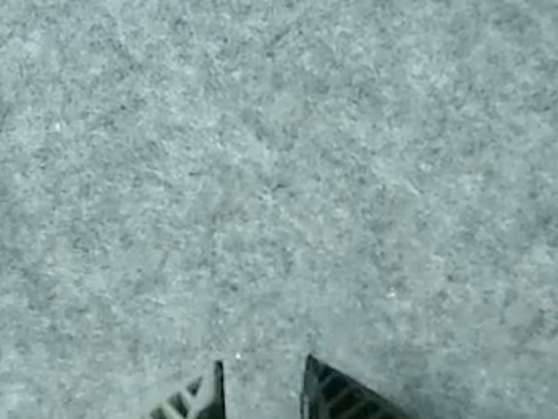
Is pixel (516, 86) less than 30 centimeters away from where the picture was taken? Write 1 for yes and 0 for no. 1
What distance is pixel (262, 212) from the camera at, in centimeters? about 17.8 centimeters
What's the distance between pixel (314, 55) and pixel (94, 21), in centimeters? about 5.9 centimeters
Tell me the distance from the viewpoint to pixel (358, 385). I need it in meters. about 0.118 meters
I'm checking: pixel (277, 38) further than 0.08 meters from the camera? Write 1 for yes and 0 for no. 1
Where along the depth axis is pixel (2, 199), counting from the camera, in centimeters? about 18.5 centimeters
